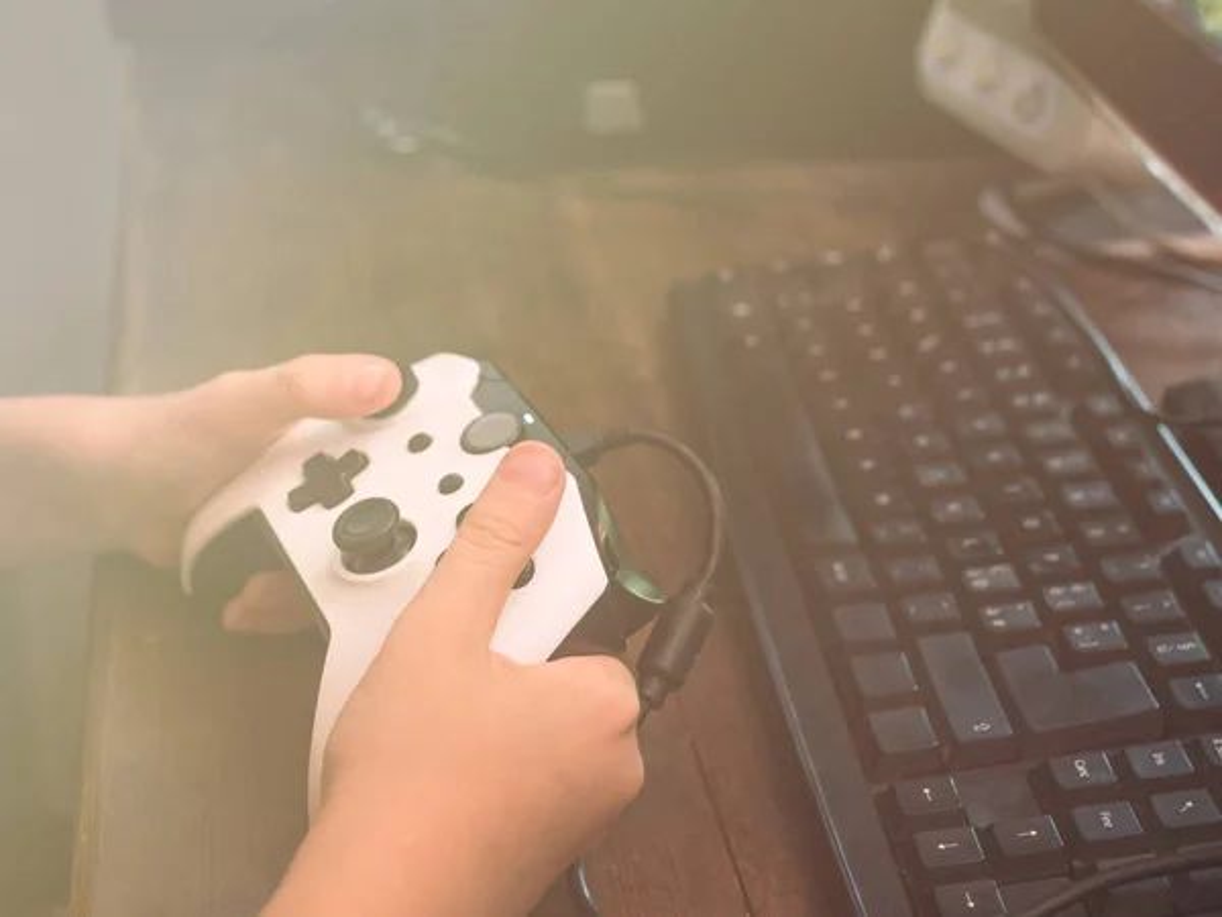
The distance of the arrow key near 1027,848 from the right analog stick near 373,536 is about 17.6 centimetres.
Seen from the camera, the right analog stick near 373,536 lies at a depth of 47.9 centimetres.
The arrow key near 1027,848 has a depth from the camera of 46.1 centimetres.
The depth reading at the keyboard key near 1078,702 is 49.2 centimetres.
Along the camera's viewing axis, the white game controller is 48.8 centimetres out.
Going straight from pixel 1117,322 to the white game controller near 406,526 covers 28.9 centimetres.
